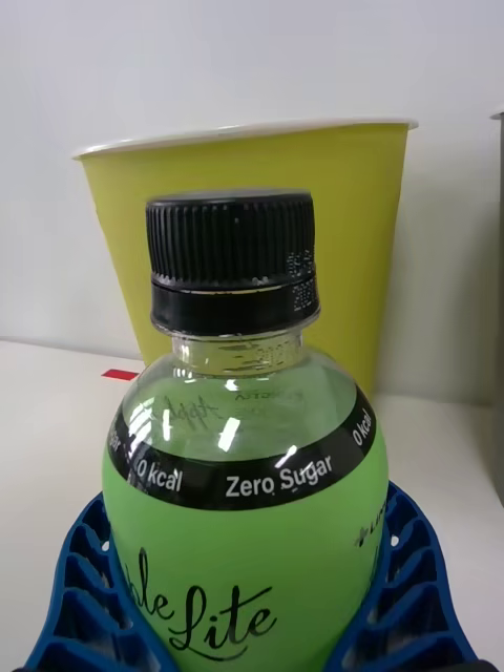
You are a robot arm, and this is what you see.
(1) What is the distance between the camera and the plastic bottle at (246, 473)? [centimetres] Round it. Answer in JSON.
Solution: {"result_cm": 8}
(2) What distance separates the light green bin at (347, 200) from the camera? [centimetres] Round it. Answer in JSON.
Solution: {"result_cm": 20}
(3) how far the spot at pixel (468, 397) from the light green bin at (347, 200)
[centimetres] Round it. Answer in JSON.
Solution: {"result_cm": 26}
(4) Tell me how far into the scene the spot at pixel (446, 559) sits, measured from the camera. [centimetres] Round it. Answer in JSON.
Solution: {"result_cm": 23}
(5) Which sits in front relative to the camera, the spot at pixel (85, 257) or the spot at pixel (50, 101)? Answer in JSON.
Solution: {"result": "spot at pixel (50, 101)"}
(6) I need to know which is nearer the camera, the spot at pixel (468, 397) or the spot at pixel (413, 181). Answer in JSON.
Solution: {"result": "spot at pixel (413, 181)"}
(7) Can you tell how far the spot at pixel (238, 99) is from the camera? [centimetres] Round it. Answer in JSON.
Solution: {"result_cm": 34}
